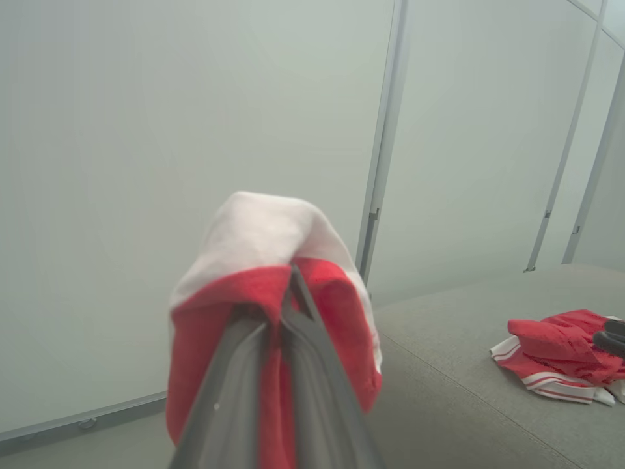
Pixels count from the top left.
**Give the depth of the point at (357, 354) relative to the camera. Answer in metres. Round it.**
Approximately 0.11m.

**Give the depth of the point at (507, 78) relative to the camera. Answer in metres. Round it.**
Approximately 1.09m.

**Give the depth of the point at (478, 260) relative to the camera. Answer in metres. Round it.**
Approximately 1.34m.

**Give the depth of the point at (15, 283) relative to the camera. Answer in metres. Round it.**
Approximately 0.48m.

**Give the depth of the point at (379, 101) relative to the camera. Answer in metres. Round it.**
Approximately 0.84m.

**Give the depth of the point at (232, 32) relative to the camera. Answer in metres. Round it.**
Approximately 0.60m.

